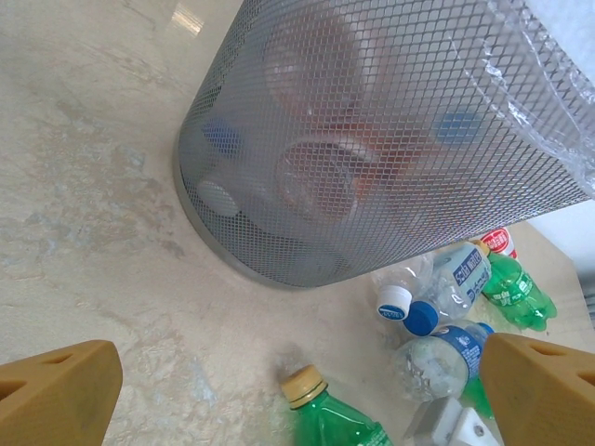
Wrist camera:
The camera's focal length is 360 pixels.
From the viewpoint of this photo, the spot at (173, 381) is 9.3 inches away.
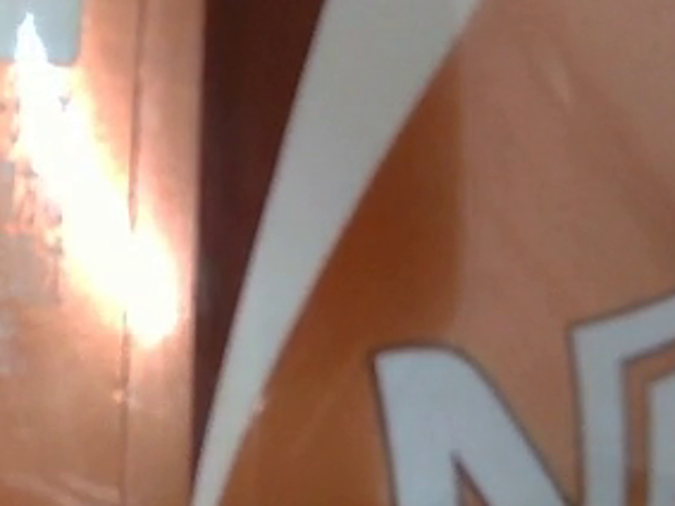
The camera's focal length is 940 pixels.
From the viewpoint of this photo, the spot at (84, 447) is 2.0 inches away.
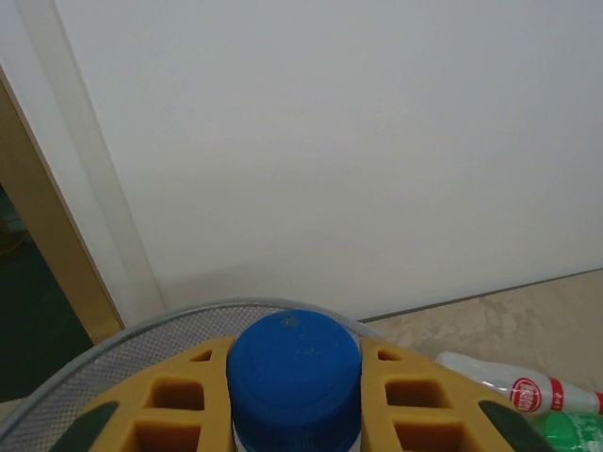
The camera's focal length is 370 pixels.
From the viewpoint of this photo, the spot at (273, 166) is 17.1 inches away.
